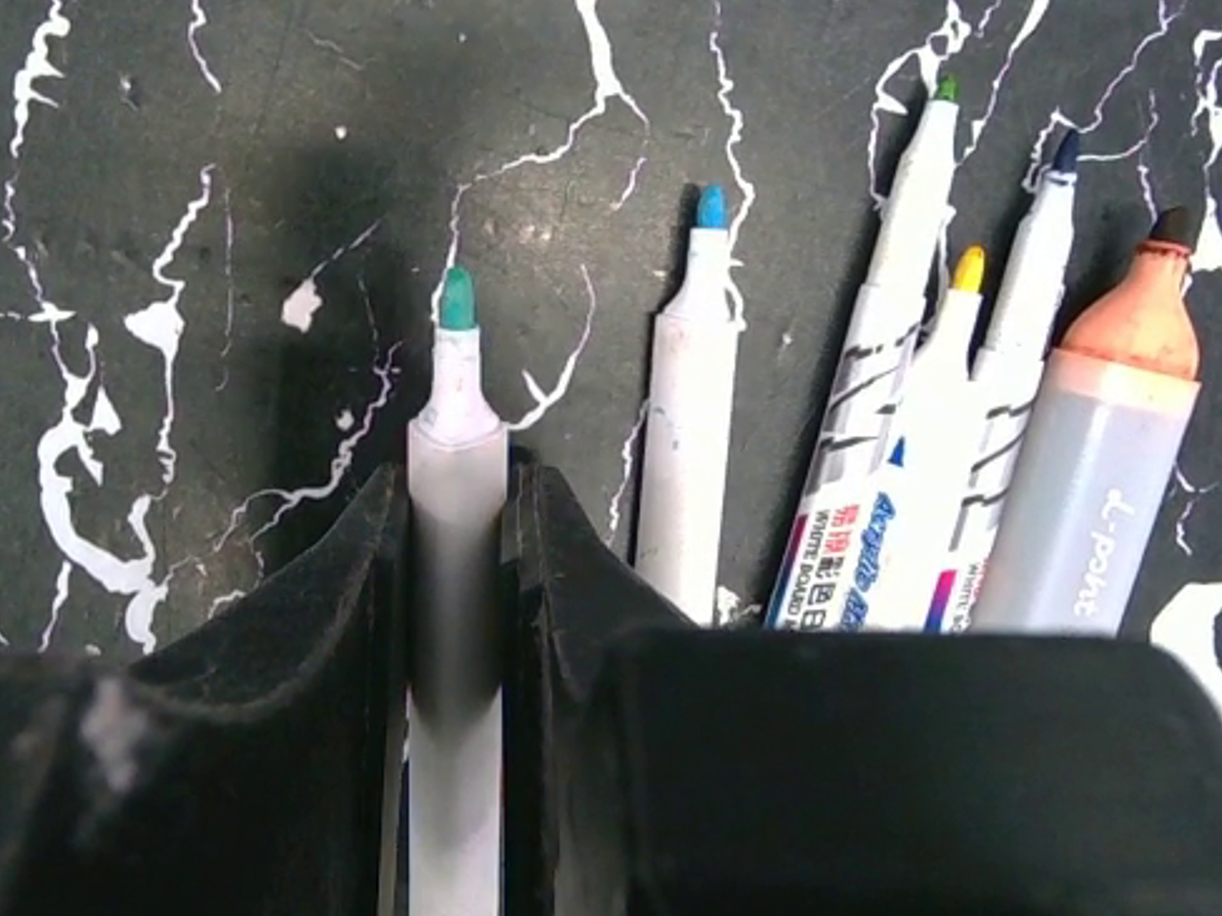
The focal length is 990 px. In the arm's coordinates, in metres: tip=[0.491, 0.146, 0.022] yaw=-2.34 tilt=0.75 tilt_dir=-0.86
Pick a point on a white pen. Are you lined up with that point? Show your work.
White pen: at (457, 515)
Going straight down, the gripper lands at: (467, 481)
Gap right in the picture: about -0.003 m
Gap up in the picture: about 0.000 m
Picture right, in the arm's axes = (cos(yaw), sin(yaw)) = (cos(-2.34), sin(-2.34)) = (-0.696, -0.718)
Picture up, in the arm's axes = (-sin(yaw), cos(yaw)) = (0.718, -0.696)
Move = gap right * picture right + gap up * picture up = -0.003 * (-0.696, -0.718) + 0.000 * (0.718, -0.696) = (0.002, 0.002) m
Target = tip + move = (0.491, 0.146) + (0.002, 0.002) = (0.493, 0.148) m
Length of the move = sqrt(0.002^2 + 0.002^2) = 0.003 m
Lined up (within 0.02 m)? 0.003 < 0.02, so yes
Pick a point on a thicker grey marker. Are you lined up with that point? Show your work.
Thicker grey marker: at (1110, 475)
Going straight down, the gripper lands at: (467, 481)
Gap right in the picture: about 0.100 m
Gap up in the picture: about 0.001 m
Picture right, in the arm's axes = (cos(yaw), sin(yaw)) = (cos(-2.34), sin(-2.34)) = (-0.696, -0.718)
Picture up, in the arm's axes = (-sin(yaw), cos(yaw)) = (0.718, -0.696)
Move = gap right * picture right + gap up * picture up = 0.100 * (-0.696, -0.718) + 0.001 * (0.718, -0.696) = (-0.069, -0.072) m
Target = tip + move = (0.491, 0.146) + (-0.069, -0.072) = (0.422, 0.074) m
Length of the move = sqrt((-0.069)^2 + (-0.072)^2) = 0.100 m
Lined up (within 0.02 m)? 0.100 >= 0.02, so no
